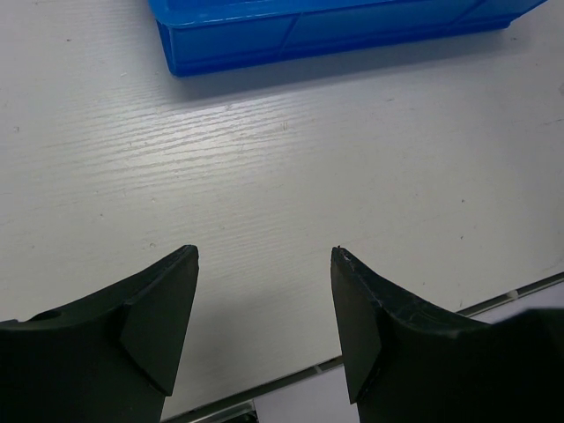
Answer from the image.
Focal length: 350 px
What's the z-distance of the spot at (129, 226) from the camera?
26.0 centimetres
For the log: distance between the spot at (485, 79) and the spot at (234, 233)?
28.8 centimetres
Tell me how far it is between the spot at (190, 58) and the spot at (259, 401).
26.9 centimetres
More than 76 centimetres between the camera and the spot at (485, 79)? (Y/N)
N
Can you estimate how far the spot at (358, 234) is from the spot at (129, 226)?
18.8 centimetres
From the camera, how far is the spot at (259, 401)?
28.0 centimetres
